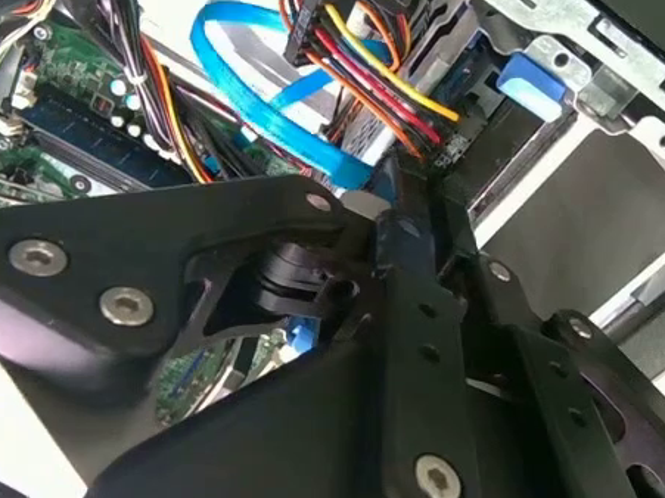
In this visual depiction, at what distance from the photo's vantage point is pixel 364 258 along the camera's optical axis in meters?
0.118

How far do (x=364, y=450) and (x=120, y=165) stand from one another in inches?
10.31

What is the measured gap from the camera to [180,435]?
68mm

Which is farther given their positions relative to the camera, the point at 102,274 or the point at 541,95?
the point at 541,95

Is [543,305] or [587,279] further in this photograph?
[543,305]

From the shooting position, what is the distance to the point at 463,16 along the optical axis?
0.528 feet

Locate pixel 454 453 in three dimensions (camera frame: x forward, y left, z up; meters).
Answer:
(0.070, -0.015, -0.024)

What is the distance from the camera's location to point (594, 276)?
0.611ft

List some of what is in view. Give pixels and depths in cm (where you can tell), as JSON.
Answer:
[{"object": "blue data cable", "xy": [248, 95]}, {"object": "disk", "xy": [530, 83], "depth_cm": 13.4}]

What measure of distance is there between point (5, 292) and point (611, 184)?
20.7cm

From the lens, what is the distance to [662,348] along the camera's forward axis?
15.9cm

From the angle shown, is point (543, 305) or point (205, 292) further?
point (543, 305)

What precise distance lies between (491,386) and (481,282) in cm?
2.9

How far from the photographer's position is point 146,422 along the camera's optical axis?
0.249 ft

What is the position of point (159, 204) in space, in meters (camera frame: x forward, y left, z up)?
(0.095, 0.027, 0.007)

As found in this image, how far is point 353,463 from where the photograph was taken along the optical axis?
0.237 ft

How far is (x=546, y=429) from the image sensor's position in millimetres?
81
